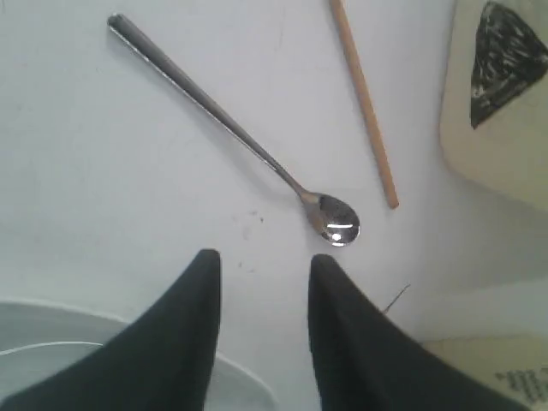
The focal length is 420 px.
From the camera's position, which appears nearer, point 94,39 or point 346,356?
point 346,356

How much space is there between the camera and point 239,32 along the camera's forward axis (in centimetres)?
23.9

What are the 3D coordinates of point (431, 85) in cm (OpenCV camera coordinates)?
(11.1, -7.2, 29.9)

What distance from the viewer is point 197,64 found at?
0.764 ft

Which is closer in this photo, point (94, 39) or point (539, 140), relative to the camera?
point (94, 39)

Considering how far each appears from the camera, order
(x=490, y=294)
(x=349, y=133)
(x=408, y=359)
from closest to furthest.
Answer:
(x=408, y=359), (x=349, y=133), (x=490, y=294)

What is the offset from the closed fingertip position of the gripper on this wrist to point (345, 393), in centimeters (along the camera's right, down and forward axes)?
(1.4, 0.8, -3.8)

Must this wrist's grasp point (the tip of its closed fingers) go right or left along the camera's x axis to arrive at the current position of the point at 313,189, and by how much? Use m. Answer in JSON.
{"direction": "right", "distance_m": 0.027}

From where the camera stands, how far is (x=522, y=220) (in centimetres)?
36.6

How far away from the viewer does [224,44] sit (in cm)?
23.7

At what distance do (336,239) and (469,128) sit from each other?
11.5 cm

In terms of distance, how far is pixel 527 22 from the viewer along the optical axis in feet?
0.79

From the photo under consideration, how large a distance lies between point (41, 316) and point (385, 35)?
0.26 metres

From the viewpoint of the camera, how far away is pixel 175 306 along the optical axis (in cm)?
9.0

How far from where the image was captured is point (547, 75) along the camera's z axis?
0.754ft

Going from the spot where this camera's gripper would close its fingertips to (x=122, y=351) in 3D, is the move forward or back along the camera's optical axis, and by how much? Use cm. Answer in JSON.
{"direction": "back", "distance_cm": 4.5}

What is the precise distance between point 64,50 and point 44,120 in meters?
0.04

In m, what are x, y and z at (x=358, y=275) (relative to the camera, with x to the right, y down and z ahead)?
(0.062, 0.063, 0.306)

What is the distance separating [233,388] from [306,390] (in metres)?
0.06

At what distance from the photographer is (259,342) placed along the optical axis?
28.4 cm

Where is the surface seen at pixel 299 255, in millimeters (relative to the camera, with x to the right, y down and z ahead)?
(17, 46, 283)

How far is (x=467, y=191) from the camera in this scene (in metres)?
0.33

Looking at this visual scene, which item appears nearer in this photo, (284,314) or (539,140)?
(539,140)

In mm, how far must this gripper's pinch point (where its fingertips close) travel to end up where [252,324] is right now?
169

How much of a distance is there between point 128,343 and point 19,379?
20.1 cm

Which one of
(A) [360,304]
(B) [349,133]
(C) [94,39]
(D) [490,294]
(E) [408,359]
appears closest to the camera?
(E) [408,359]

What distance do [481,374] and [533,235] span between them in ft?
0.42
